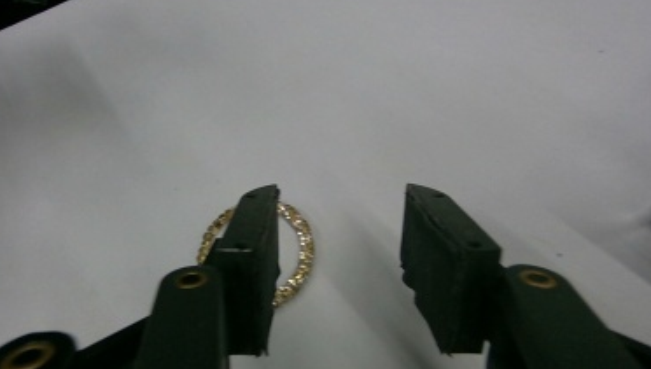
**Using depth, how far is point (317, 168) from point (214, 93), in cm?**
Approximately 7.2 centimetres.

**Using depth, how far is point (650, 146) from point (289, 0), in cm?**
Approximately 18.6 centimetres.

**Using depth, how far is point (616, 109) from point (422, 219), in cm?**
Approximately 12.3 centimetres.

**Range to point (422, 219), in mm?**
Approximately 84 millimetres.

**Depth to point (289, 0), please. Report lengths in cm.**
Approximately 22.3 centimetres.

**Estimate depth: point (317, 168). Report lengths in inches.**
Approximately 6.1 inches.

